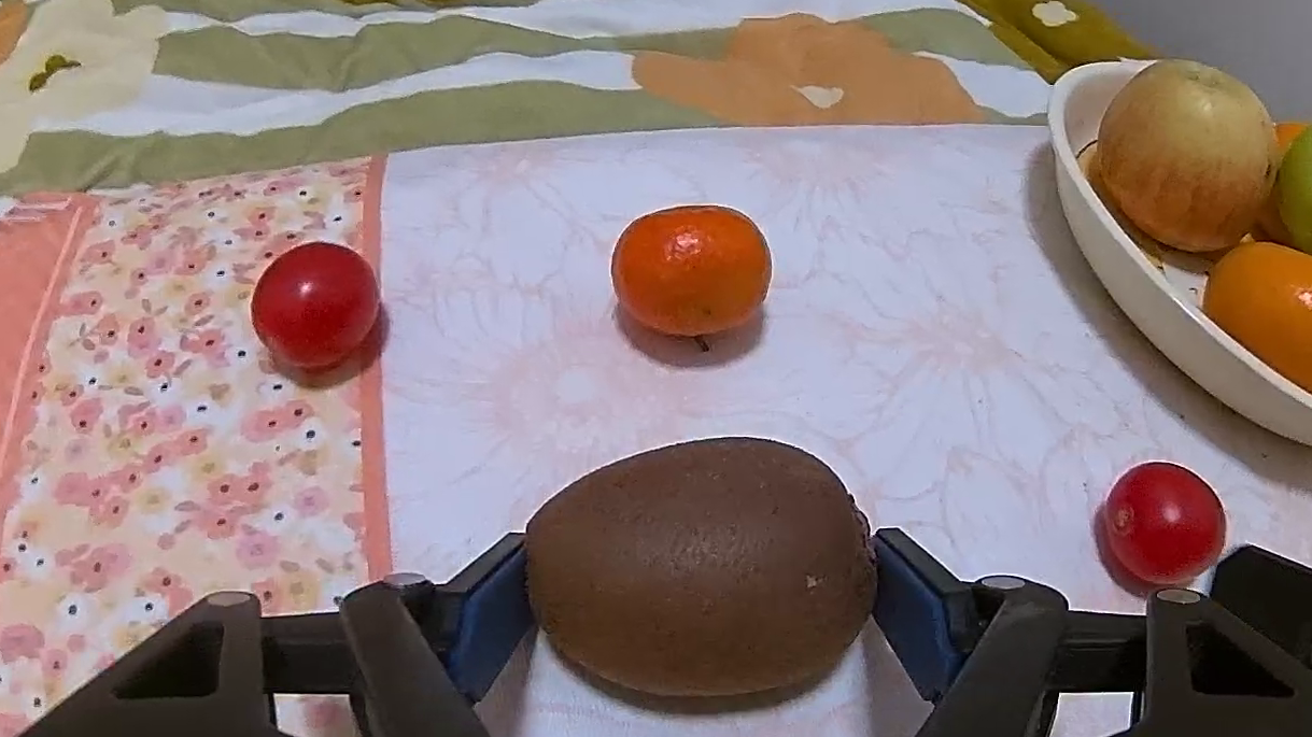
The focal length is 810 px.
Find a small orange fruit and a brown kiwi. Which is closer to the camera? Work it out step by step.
Small orange fruit: at (691, 272), depth ≈ 18.6 cm
Brown kiwi: at (708, 568), depth ≈ 12.5 cm
Depths: 12.5 < 18.6
Answer: brown kiwi
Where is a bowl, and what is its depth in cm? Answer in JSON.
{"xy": [1157, 286], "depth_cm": 19.9}
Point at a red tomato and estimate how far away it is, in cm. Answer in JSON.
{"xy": [1162, 520], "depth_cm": 16.4}
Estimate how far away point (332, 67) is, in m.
0.580
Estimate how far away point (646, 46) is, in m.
0.631
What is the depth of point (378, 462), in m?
0.172
